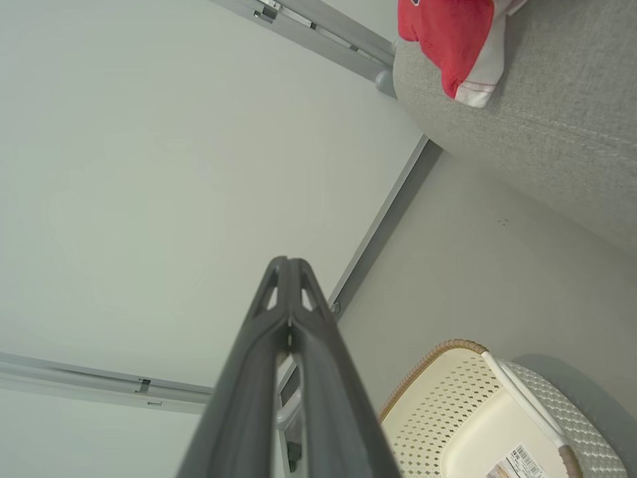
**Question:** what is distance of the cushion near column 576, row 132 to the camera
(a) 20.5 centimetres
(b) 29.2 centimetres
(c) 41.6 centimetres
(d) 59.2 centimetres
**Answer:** (a) 20.5 centimetres

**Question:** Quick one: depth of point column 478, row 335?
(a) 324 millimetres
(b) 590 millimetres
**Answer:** (b) 590 millimetres

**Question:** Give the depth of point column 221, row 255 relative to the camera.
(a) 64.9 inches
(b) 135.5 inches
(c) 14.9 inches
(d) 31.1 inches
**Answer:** (d) 31.1 inches

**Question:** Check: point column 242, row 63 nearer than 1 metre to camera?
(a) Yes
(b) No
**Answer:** (a) Yes

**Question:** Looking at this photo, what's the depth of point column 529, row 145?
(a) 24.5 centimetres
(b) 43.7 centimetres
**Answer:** (a) 24.5 centimetres

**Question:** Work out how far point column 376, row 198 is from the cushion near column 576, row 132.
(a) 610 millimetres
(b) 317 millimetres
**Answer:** (a) 610 millimetres

